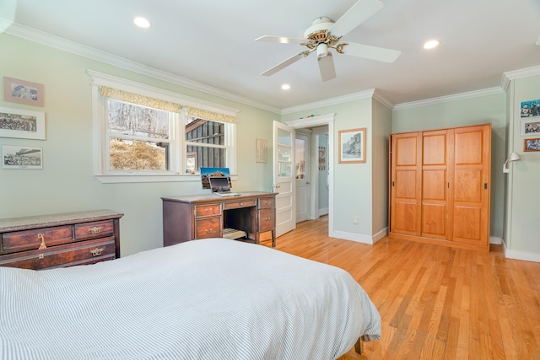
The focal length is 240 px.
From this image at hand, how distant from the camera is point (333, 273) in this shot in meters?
1.29

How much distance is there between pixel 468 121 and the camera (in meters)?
3.97

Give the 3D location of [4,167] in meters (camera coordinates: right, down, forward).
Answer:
(-2.26, -0.11, 2.05)

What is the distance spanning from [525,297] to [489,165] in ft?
6.39

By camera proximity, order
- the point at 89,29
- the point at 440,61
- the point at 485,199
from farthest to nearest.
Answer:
1. the point at 485,199
2. the point at 440,61
3. the point at 89,29

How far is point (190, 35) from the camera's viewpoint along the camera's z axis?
2256 millimetres

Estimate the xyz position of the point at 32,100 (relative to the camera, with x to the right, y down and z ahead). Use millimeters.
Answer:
(-2146, -717, 2180)

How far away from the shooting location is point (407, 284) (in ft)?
8.18

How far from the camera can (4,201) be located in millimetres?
2051

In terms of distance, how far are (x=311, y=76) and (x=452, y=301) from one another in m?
2.87

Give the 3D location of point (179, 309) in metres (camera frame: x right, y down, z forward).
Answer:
(-0.33, 0.47, 0.88)

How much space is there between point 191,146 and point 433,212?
3.94 metres

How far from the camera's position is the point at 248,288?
1.05 meters

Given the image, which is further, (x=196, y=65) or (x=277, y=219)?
(x=277, y=219)

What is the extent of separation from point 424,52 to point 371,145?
1513 mm

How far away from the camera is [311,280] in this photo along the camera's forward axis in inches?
46.6

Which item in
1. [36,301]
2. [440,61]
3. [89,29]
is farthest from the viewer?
[440,61]

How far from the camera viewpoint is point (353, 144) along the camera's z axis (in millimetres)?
4004

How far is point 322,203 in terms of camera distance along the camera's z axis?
6594 millimetres

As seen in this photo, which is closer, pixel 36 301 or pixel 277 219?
pixel 36 301

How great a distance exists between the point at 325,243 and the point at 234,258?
2.83m

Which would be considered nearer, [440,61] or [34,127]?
[34,127]

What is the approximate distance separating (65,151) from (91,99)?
0.59 m
